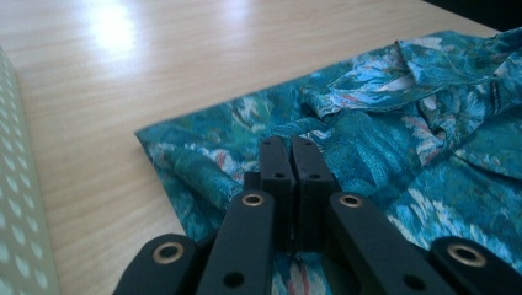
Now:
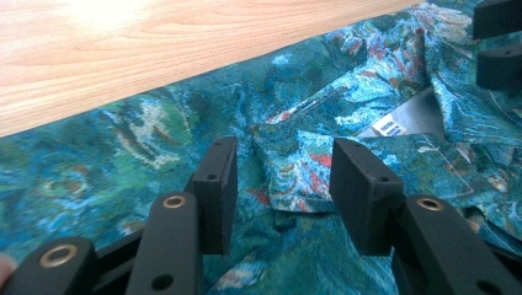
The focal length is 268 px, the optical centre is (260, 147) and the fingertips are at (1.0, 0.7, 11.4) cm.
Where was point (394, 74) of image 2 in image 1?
[385, 66]
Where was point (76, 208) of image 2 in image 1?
[218, 149]
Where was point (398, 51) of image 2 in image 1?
[385, 56]
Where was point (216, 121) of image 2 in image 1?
[283, 107]
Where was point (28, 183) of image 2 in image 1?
[194, 136]
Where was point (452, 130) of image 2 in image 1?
[421, 83]
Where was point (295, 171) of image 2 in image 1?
[330, 98]
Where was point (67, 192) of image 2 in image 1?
[212, 142]
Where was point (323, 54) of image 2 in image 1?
[341, 71]
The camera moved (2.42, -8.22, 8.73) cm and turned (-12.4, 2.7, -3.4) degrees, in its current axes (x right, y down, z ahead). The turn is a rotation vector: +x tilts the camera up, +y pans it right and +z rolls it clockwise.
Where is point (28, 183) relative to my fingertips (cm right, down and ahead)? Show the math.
Same point in image 1: (194, 136)
Lens distortion: small
Without the rotation = (194, 136) rotated by (12.4, -2.7, 3.4) degrees = (180, 71)
Disparity in x = 180 − 28 = 152 px
Pixels from centre = 180 − 260 = -80 px
Depth = (focal length × move right − pixels from centre × move ahead) ÷ disparity = (268 × 2.42 − (-80) × 8.73) ÷ 152 = (648.56 − (-698.4)) ÷ 152 = 1346.96 ÷ 152 = 8.9 cm
Right of the camera = (x − centre x) × depth ÷ focal length = (28 − 260) × 8.9 ÷ 268 = -7.7 cm
Down from the camera = (y − centre y) × depth ÷ focal length = (183 − 147) × 8.9 ÷ 268 = 1.2 cm
From the fingertips = (right, down, depth) − fingertips = (-7.7, 1.2, 8.9) − (1.0, 0.7, 11.4) = (-8.7, 0.5, -2.5) cm
Between the fingers? no
